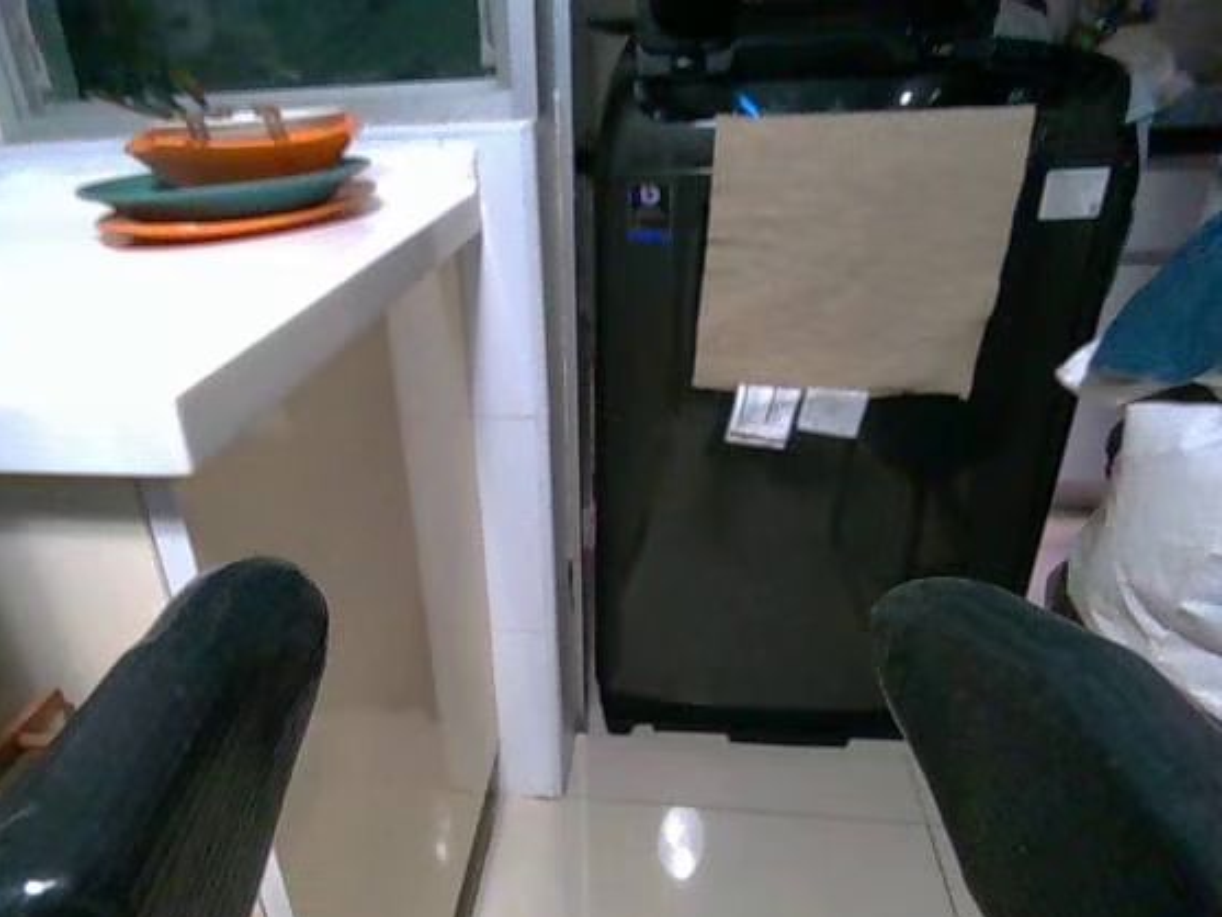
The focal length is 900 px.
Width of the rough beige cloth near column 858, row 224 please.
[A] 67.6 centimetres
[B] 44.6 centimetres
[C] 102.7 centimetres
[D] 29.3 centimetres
D

